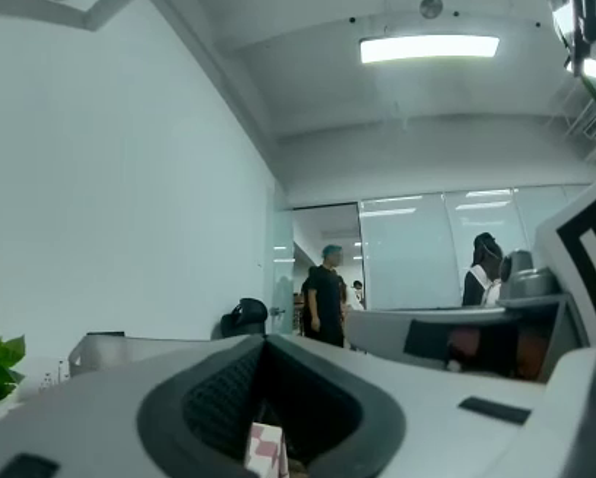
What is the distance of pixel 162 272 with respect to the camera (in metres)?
0.79

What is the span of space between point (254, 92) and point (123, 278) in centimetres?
234.7

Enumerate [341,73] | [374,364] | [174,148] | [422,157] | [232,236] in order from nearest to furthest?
1. [374,364]
2. [174,148]
3. [232,236]
4. [341,73]
5. [422,157]

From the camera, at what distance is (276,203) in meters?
2.35

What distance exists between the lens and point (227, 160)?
139.6 centimetres

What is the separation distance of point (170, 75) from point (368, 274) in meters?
2.53

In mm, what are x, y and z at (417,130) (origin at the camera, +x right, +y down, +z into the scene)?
(1576, -1364, 2563)

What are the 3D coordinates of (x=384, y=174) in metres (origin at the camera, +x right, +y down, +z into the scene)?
(1.069, -0.768, 2.586)

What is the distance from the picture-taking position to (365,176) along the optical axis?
262.4 cm

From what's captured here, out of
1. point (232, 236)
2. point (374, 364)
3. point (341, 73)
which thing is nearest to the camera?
point (374, 364)

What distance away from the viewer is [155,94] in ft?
2.43

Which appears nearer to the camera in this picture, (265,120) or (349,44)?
(349,44)

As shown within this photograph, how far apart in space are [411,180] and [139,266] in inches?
110.12

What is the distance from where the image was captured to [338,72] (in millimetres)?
1997

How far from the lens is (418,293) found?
7.769 feet

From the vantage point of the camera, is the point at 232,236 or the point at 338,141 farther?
the point at 338,141

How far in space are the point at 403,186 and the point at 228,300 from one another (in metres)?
2.32

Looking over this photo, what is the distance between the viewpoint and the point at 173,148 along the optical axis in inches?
34.38

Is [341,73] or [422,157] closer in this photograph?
[341,73]

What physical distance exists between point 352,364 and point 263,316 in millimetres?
1432

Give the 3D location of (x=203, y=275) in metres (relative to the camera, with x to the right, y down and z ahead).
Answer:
(-0.485, 0.196, 1.070)

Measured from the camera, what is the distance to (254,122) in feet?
7.42

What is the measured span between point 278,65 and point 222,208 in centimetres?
170.1
